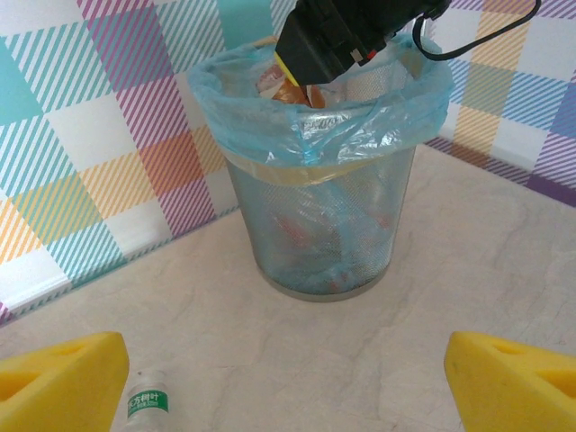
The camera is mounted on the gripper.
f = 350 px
i need the depth for the spot at pixel (513, 194)
A: 29 cm
B: 61 cm
C: 130 cm
B

Is the gap between the camera and the spot at pixel (300, 202) smaller than 70 cm?
A: Yes
B: No
A

More than 80 cm between the camera and the spot at pixel (239, 154)?
A: Yes
B: No
B

How far into the scene is the spot at pixel (209, 57), counting from the camera?
A: 29 cm
B: 52 cm
B

How far apart, point to point, are the spot at pixel (573, 137) and the spot at pixel (239, 154)?
A: 109 cm
B: 60 cm
B

Of the spot at pixel (464, 91) and the spot at pixel (573, 137), is the latter farther from the camera?
A: Yes
B: No
B

Distance of the spot at pixel (300, 202) relative to the spot at pixel (209, 57)?
A: 18 cm
B: 50 cm
C: 30 cm
C

Say whether the spot at pixel (85, 101) is located less than 30 cm from the camera that shot this.
A: Yes
B: No
B

